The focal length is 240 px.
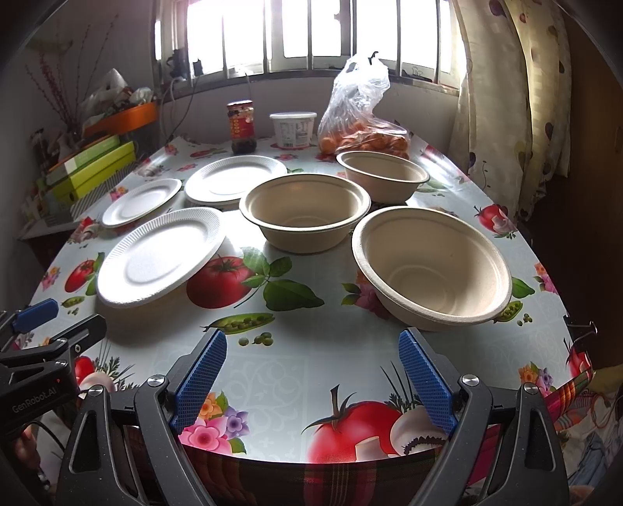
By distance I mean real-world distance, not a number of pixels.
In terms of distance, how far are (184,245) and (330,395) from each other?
22.0 cm

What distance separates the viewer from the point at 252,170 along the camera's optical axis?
408 millimetres

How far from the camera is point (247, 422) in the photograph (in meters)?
0.121

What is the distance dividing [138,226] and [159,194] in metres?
0.112

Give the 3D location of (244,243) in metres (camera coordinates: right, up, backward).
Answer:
(-0.074, 0.023, -0.257)

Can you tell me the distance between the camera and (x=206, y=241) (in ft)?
0.783

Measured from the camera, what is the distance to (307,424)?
12.1cm

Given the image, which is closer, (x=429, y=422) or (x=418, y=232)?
(x=429, y=422)

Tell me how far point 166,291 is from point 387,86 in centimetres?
46.8

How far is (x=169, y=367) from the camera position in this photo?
0.146 meters

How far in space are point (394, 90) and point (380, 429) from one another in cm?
83.4

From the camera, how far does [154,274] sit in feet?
0.698

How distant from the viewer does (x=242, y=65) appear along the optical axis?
1.915 feet

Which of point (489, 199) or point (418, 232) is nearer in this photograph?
point (418, 232)

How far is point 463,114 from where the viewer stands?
53.1 cm

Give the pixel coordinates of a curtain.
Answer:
(506, 96)

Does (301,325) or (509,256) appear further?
(509,256)

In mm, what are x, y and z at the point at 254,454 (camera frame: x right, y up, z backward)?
(-33, -110, -103)
